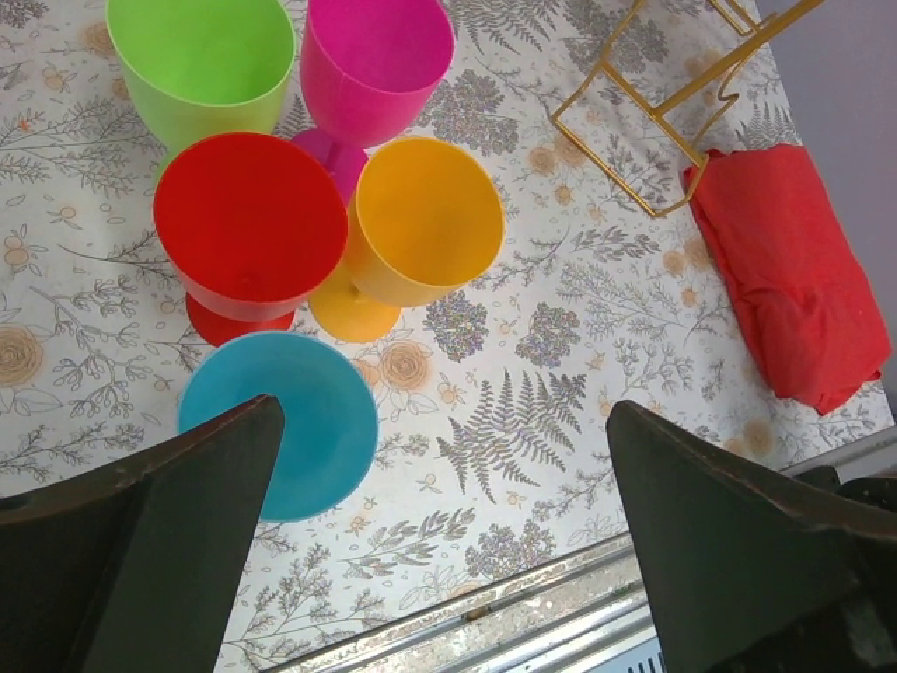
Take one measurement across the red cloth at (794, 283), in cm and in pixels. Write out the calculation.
Physical span ≈ 30.5 cm
Edges: (741, 152), (843, 401)
Span in the image = sqrt((843 - 741)^2 + (401 - 152)^2) = 269 px
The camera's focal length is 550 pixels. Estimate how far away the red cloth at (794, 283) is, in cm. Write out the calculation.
Distance = focal length * physical span / span in the image = 550 * 30.5 / 269 = 62.4 cm
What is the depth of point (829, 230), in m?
0.633
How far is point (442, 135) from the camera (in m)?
0.493
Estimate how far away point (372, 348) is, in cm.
42.7
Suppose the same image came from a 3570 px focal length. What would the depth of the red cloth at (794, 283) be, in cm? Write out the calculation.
Distance = focal length * physical span / span in the image = 3570 * 30.5 / 269 = 404.8 cm
